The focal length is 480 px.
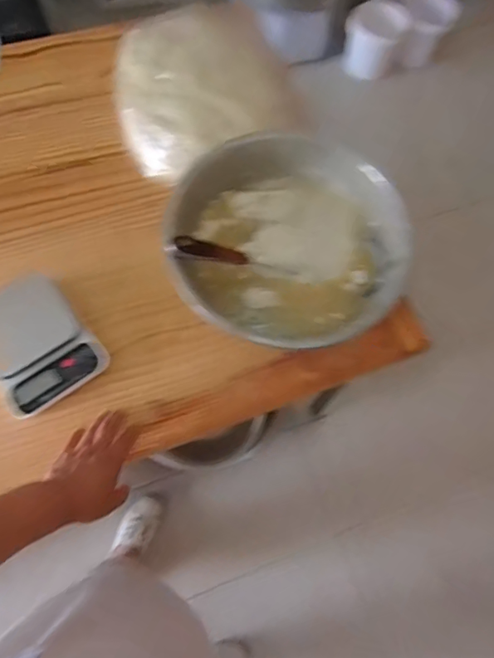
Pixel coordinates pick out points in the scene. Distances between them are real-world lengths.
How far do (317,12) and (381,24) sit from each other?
213 mm

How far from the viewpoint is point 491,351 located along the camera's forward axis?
1.609 meters

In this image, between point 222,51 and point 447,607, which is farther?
point 447,607

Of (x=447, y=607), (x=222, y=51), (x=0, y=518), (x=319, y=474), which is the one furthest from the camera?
(x=447, y=607)

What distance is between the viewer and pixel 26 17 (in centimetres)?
139.1

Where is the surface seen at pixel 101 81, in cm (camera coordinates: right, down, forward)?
(-24.7, -42.3, 81.8)

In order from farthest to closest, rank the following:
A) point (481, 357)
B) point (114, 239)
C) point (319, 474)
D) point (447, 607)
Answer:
point (481, 357)
point (447, 607)
point (319, 474)
point (114, 239)

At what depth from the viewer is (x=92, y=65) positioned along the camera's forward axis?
82.2 cm

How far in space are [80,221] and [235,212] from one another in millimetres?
238

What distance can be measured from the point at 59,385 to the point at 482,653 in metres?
1.347

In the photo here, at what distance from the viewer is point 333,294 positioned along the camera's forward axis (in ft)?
2.164

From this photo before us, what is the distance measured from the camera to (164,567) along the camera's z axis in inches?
45.35

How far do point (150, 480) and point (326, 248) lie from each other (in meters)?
0.790

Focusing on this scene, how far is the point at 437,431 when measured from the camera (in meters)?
1.663

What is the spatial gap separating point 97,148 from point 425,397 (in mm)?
1405

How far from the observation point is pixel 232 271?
0.668 meters

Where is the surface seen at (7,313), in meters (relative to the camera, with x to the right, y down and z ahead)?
(-0.315, -0.021, 0.646)

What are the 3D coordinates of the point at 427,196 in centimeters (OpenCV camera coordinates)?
(64.9, -47.5, 166.1)

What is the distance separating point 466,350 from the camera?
5.431 ft

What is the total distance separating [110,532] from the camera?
3.742ft

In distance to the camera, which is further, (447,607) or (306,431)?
(447,607)

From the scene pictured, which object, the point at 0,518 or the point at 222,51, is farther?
the point at 222,51

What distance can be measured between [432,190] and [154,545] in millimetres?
1430
